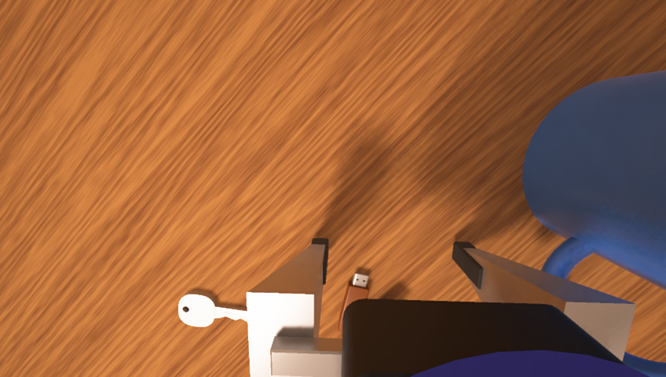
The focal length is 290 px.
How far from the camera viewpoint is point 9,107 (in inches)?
5.69

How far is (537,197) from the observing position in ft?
0.466

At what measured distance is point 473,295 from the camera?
16.6cm

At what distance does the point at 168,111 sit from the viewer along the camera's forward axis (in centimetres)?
14.5

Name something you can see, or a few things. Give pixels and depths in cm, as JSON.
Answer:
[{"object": "key", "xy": [206, 309], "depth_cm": 16.5}, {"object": "plug", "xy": [354, 293], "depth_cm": 15.9}]

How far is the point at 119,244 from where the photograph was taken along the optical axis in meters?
0.161

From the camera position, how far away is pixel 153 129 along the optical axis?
0.147 meters

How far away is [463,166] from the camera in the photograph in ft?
0.491

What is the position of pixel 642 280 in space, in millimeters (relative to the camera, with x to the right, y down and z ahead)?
(173, 51, 163)

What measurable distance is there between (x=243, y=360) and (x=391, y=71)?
18.5 cm

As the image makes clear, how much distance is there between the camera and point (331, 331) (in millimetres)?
172

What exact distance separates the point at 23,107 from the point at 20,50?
0.026m

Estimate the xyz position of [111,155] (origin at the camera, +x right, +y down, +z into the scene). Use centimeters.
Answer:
(-11.4, -1.7, 15.0)
